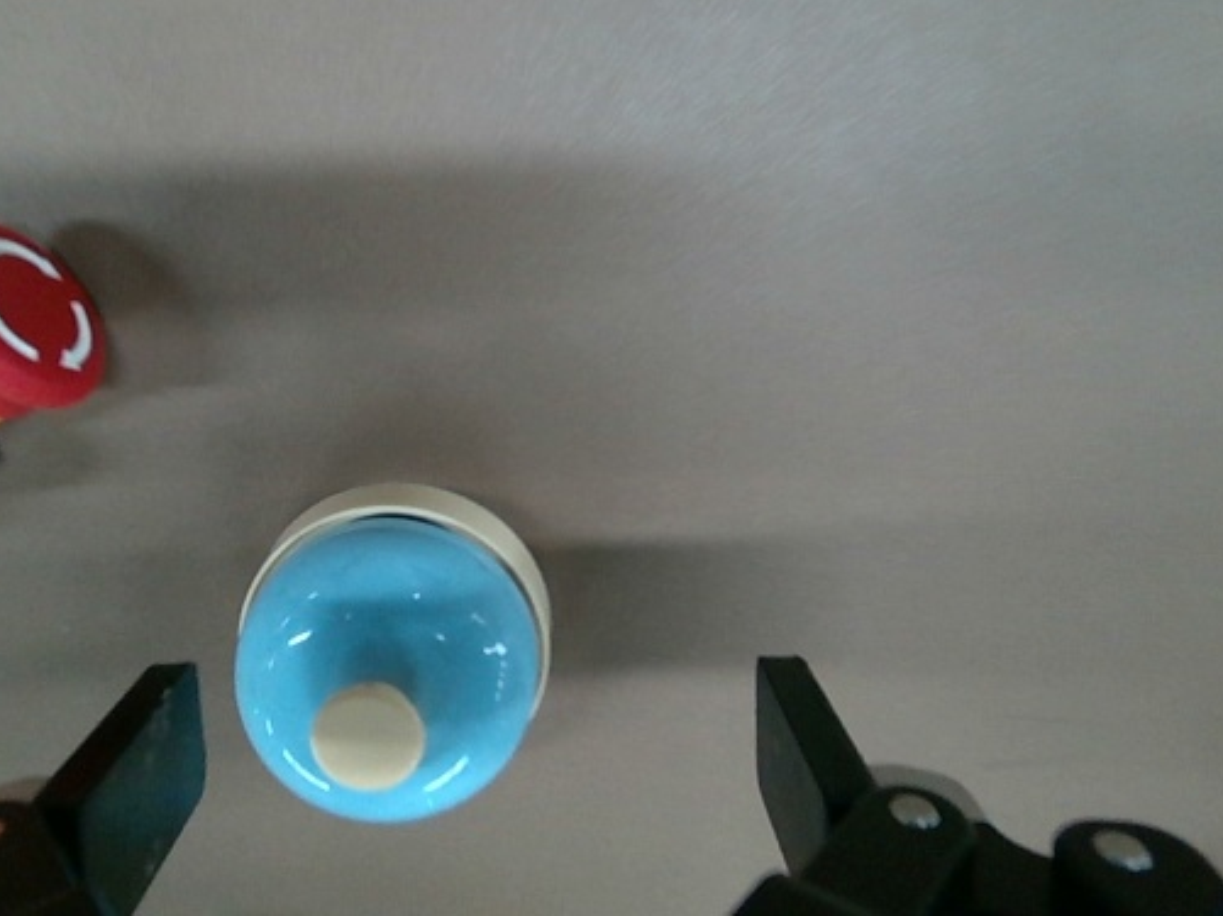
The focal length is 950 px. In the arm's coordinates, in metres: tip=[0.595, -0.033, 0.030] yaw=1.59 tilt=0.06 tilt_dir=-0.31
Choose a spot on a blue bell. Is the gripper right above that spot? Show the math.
Blue bell: pixel (391, 658)
Where the gripper would land: (480, 662)
Offset right in the image: about -0.015 m
Offset up in the image: about 0.002 m
Image right, in the arm's axes = (cos(yaw), sin(yaw)) = (cos(1.59), sin(1.59)) = (-0.019, 1.000)
Image up, in the arm's axes = (-sin(yaw), cos(yaw)) = (-1.000, -0.019)
Move = offset right * image right + offset up * image up = -0.015 * (-0.019, 1.000) + 0.002 * (-1.000, -0.019) = (-0.002, -0.015) m
Target = tip + move = (0.595, -0.033) + (-0.002, -0.015) = (0.593, -0.048) m
Distance to move = sqrt((-0.002)^2 + (-0.015)^2) = 0.015 m
Lined up (within 0.02 m)? 0.015 < 0.02, so yes
